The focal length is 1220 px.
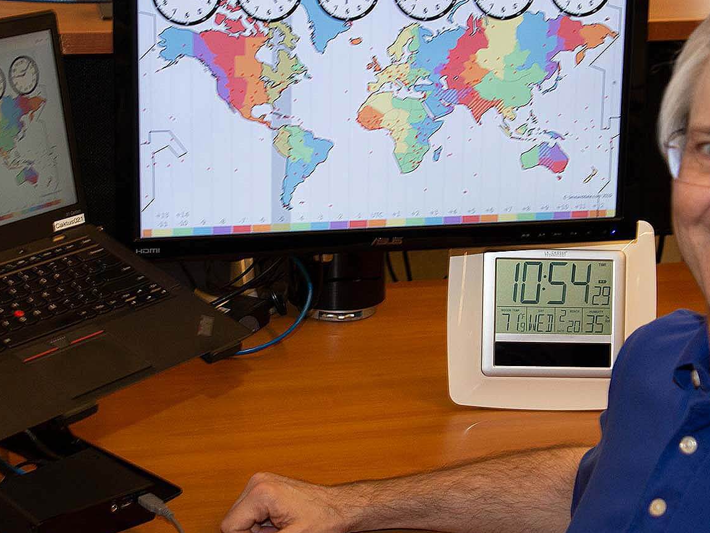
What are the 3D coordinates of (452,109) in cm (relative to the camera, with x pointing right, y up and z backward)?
(11, 17, -133)

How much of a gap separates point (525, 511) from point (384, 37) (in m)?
0.52

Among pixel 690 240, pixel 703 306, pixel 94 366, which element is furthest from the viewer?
pixel 703 306

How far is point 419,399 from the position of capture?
1.40 m

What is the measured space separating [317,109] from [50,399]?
1.35 ft

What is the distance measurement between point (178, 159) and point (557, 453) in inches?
19.9

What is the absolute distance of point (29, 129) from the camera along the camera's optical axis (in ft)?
4.41

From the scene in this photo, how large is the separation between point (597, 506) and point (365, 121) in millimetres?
507

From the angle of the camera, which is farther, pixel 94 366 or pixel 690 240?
pixel 94 366

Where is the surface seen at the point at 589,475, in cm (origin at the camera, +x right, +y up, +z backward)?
(22, -20, -116)

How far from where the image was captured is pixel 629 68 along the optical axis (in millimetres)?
1343

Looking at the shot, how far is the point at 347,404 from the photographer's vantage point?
137 cm

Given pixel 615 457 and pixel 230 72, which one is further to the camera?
pixel 230 72

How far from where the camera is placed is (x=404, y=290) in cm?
169

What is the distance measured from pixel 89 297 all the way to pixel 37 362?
0.39 feet

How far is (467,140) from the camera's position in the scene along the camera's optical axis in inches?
52.9

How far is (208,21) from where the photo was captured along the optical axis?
4.19 feet

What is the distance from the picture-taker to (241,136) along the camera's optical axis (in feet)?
4.31

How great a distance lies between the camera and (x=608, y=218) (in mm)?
1386

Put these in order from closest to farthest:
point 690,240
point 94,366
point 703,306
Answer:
point 690,240 < point 94,366 < point 703,306

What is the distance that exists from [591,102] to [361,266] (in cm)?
39

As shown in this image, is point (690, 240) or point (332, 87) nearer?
point (690, 240)

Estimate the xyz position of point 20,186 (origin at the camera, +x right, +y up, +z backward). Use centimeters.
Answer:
(-37, 9, -135)
